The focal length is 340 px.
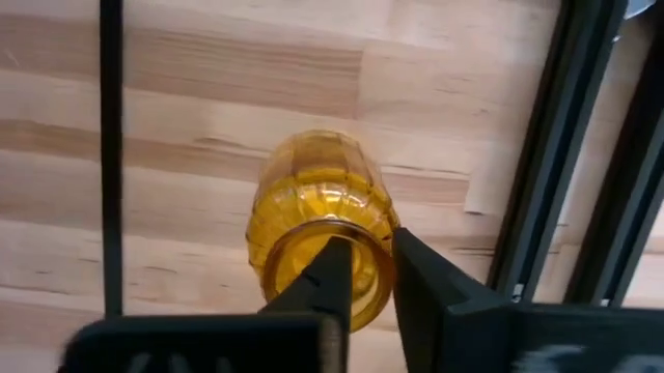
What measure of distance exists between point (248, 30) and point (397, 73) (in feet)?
0.272

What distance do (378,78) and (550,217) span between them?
0.126 meters

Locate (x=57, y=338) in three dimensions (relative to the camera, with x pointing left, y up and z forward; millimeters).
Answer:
(187, -101, 222)

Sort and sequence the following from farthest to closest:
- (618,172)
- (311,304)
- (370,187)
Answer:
(618,172)
(370,187)
(311,304)

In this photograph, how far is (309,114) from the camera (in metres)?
0.188

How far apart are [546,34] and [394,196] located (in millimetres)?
119

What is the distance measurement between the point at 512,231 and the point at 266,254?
161 millimetres

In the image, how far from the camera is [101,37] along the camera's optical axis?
17.7cm

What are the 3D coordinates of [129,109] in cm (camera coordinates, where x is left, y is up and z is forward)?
(11.6, 4.4, 18.6)

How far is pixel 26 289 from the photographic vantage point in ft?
0.699

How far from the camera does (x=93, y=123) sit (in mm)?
188

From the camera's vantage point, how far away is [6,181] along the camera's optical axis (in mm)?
195

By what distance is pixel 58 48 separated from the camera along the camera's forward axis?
178 mm

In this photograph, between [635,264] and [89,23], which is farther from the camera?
[635,264]

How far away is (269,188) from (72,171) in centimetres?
15.7

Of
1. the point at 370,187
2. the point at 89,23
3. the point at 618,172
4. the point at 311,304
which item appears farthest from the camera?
the point at 618,172

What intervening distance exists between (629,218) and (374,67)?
0.170 m

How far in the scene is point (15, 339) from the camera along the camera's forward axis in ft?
0.728

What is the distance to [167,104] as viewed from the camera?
0.609 ft

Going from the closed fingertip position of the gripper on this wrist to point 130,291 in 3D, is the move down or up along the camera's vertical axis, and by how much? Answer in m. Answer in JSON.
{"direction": "down", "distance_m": 0.048}

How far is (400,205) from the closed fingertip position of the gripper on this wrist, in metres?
0.097

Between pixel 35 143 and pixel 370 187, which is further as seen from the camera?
pixel 35 143

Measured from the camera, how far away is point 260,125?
0.621 ft

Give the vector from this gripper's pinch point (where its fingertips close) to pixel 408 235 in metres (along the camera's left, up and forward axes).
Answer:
(-0.010, 0.004, -0.009)

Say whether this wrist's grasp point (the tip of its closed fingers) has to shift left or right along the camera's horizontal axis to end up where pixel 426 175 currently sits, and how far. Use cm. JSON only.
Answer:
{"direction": "right", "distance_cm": 4.1}

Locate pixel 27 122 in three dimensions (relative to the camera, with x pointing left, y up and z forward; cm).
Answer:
(17.5, 3.6, 18.7)
